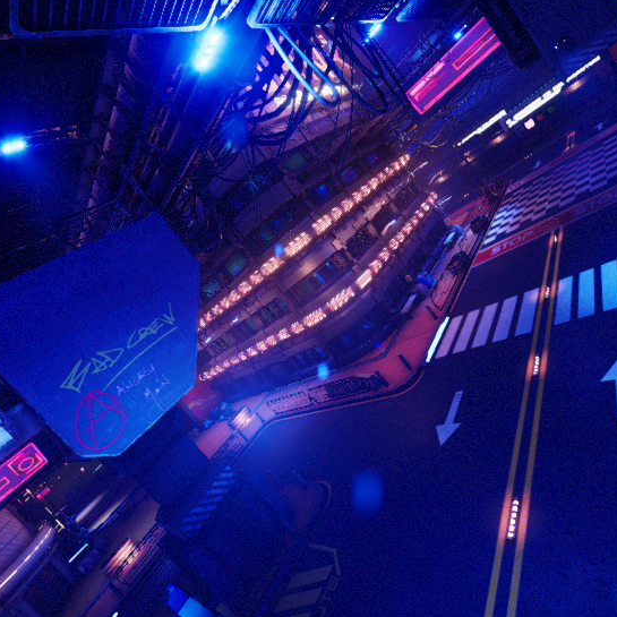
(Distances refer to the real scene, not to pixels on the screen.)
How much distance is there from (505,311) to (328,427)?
11237 millimetres

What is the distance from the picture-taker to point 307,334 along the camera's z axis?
1086 inches

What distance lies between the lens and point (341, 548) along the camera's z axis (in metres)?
12.8

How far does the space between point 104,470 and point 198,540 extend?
61.2 metres

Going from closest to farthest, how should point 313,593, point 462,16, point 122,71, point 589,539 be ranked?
point 589,539, point 313,593, point 122,71, point 462,16

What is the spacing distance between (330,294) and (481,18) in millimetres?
27242

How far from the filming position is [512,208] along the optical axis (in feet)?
105

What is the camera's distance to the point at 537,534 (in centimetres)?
908

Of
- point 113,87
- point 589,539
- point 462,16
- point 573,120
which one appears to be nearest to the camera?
point 589,539

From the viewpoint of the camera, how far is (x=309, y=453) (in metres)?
19.9

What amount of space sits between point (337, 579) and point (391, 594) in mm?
2225

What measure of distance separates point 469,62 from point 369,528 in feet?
125

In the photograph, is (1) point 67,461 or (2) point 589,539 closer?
(2) point 589,539

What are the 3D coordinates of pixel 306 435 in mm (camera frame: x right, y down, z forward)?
(-157, 7626, 21990)

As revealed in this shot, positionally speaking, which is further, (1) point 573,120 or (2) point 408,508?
(1) point 573,120

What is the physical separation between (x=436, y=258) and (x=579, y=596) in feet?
92.2

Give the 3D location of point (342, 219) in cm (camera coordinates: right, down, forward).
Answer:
(251, -669, 2699)

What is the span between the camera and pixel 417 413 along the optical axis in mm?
16398

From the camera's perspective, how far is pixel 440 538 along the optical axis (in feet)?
35.0

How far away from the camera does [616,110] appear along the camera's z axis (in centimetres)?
3606

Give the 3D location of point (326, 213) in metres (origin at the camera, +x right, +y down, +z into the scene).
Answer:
(1.22, -6.50, 24.64)

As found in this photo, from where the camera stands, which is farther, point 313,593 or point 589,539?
point 313,593

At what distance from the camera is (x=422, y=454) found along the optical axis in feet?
46.0
